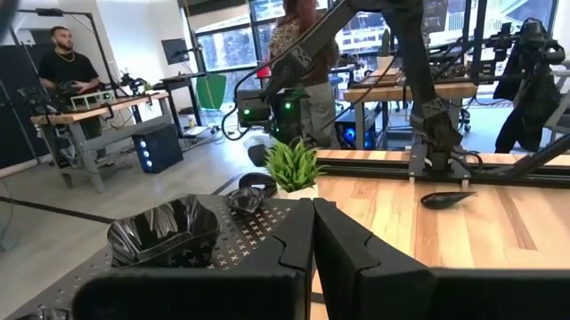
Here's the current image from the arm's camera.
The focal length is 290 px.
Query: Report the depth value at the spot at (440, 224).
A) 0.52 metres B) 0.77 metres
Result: A) 0.52 metres
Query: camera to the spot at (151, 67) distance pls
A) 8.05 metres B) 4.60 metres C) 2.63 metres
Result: B) 4.60 metres
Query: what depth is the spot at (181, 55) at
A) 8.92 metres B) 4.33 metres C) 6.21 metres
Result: B) 4.33 metres
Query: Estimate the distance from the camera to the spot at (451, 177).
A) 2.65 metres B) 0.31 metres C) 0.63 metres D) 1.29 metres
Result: C) 0.63 metres
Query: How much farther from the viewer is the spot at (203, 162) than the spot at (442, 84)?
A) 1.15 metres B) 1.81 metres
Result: B) 1.81 metres
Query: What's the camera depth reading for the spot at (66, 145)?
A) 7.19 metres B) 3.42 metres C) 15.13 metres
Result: B) 3.42 metres
